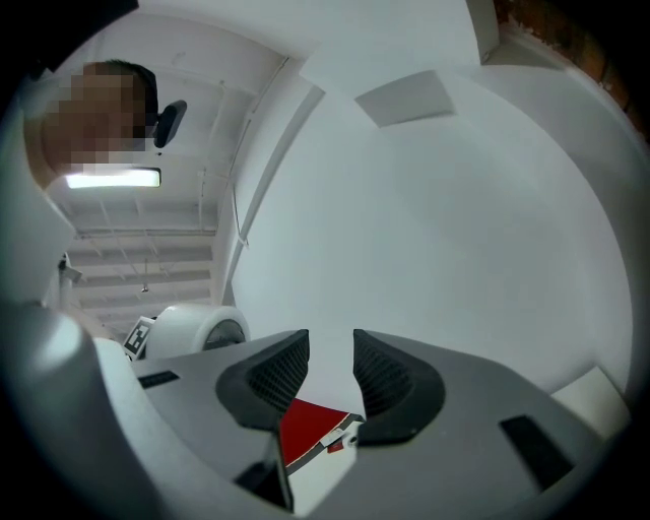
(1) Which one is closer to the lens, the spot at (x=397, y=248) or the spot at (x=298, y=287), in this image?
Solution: spot at (x=397, y=248)
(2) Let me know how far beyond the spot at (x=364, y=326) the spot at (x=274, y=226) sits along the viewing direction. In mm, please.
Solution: 475
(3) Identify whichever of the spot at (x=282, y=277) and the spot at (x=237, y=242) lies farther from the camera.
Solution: spot at (x=237, y=242)
